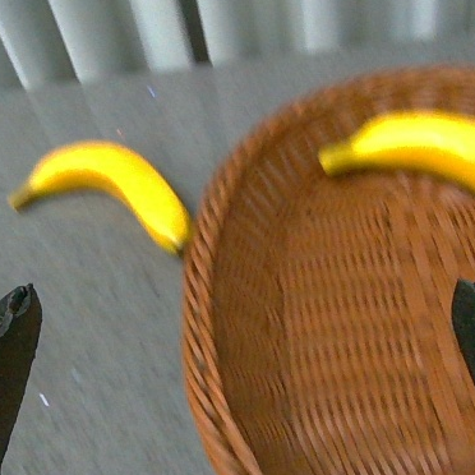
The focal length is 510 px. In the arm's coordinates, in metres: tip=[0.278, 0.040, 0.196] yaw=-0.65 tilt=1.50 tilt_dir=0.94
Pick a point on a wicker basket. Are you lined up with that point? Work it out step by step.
Wicker basket: pixel (324, 367)
Going straight down, the gripper lands: below the picture
Error right in the picture: about 0.025 m
Error up in the picture: about 0.089 m
Picture right, in the arm's axes = (cos(yaw), sin(yaw)) = (cos(-0.65), sin(-0.65)) = (0.796, -0.605)
Picture up, in the arm's axes = (-sin(yaw), cos(yaw)) = (0.605, 0.796)
Move = error right * picture right + error up * picture up = 0.025 * (0.796, -0.605) + 0.089 * (0.605, 0.796) = (0.074, 0.056) m
Target = tip + move = (0.278, 0.040) + (0.074, 0.056) = (0.352, 0.096) m
Distance to move = sqrt(0.074^2 + 0.056^2) = 0.093 m
Lined up (within 0.02 m)? 0.093 >= 0.02, so no
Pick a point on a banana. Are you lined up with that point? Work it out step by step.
Banana: pixel (98, 165)
Going straight down, the gripper lands: below the picture
Error right in the picture: about -0.115 m
Error up in the picture: about 0.277 m
Picture right, in the arm's axes = (cos(yaw), sin(yaw)) = (cos(-0.65), sin(-0.65)) = (0.796, -0.605)
Picture up, in the arm's axes = (-sin(yaw), cos(yaw)) = (0.605, 0.796)
Move = error right * picture right + error up * picture up = -0.115 * (0.796, -0.605) + 0.277 * (0.605, 0.796) = (0.076, 0.290) m
Target = tip + move = (0.278, 0.040) + (0.076, 0.290) = (0.354, 0.330) m
Distance to move = sqrt(0.076^2 + 0.290^2) = 0.300 m
Lined up (within 0.02 m)? 0.300 >= 0.02, so no
